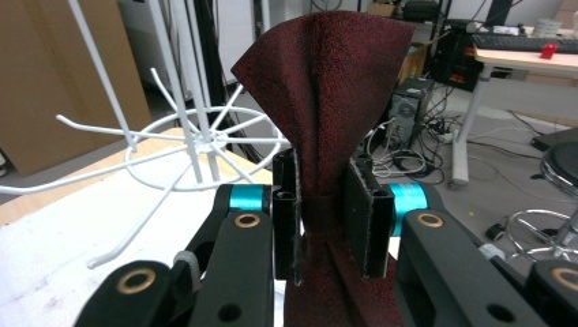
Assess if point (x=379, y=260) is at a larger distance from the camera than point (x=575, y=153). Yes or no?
no
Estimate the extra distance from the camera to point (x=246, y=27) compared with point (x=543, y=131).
approximately 36.8 cm
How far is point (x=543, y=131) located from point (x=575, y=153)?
approximately 125.2 cm
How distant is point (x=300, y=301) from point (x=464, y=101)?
approximately 257.7 cm
